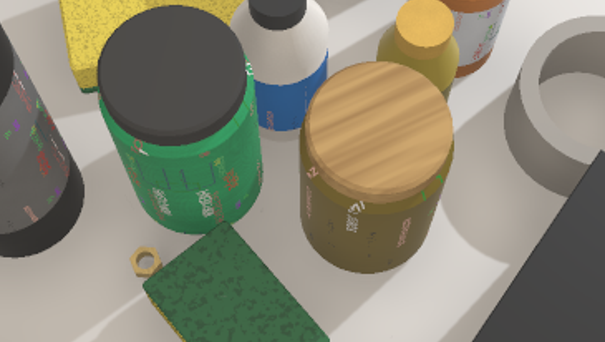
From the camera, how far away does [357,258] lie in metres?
0.527

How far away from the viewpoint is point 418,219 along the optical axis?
49.1cm

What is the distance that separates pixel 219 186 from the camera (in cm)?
50.7

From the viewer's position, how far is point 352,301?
0.551 metres

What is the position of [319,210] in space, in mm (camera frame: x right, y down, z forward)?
(9, 20, 494)

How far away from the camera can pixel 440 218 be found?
57.1cm

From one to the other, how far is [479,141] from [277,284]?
16.1 cm

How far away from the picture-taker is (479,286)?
554 millimetres

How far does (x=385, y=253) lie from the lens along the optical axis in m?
0.520

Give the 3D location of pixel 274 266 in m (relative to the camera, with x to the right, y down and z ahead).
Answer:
(-0.016, 0.055, 0.559)

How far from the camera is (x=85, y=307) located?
1.803 ft
